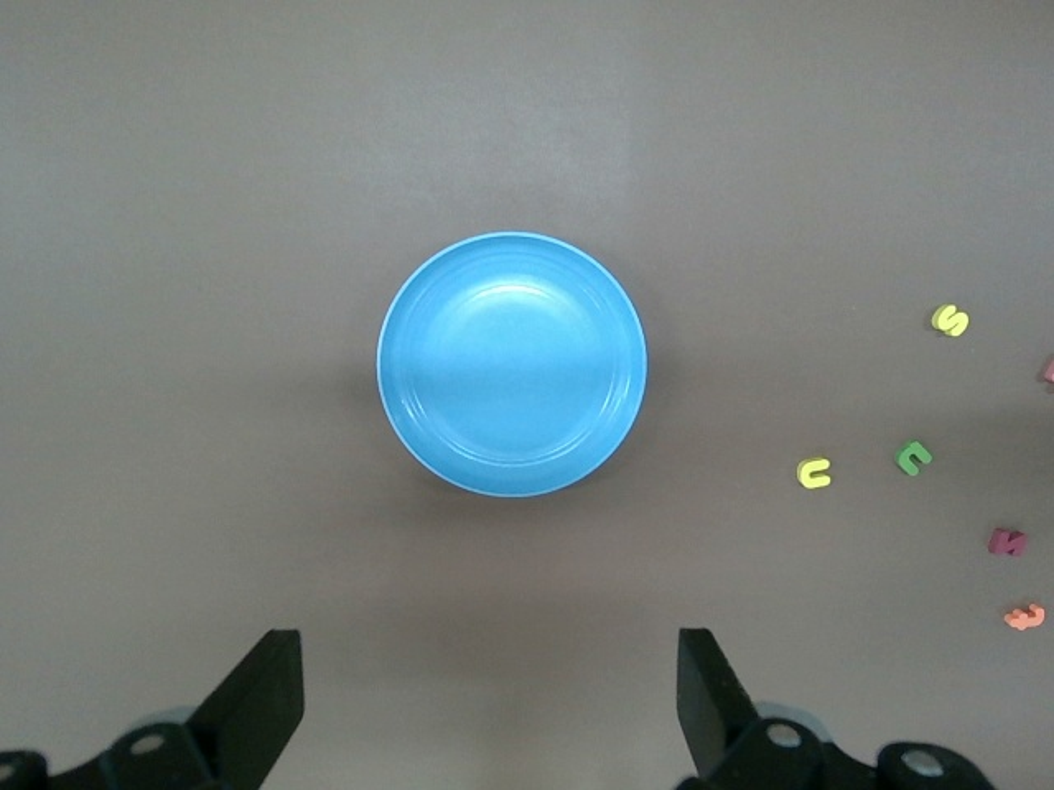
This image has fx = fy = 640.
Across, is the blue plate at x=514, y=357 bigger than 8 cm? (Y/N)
Y
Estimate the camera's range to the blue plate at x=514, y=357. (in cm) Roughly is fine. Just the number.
48
